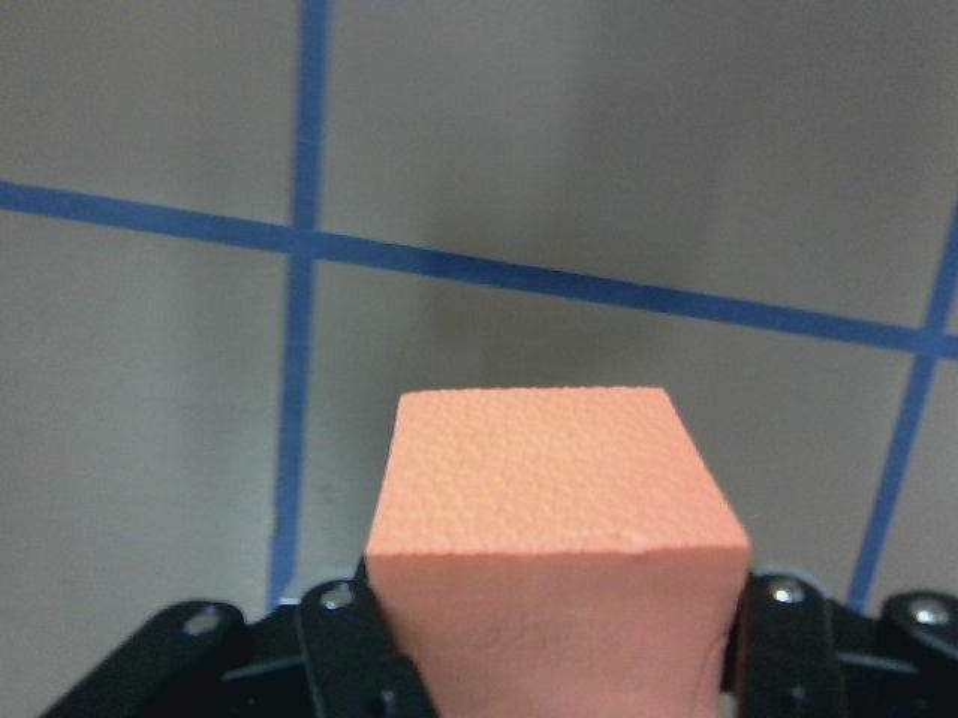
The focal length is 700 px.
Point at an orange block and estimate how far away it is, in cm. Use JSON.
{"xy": [557, 552], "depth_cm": 10.8}
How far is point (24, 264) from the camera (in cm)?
24.7
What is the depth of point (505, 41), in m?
0.236
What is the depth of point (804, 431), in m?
0.278
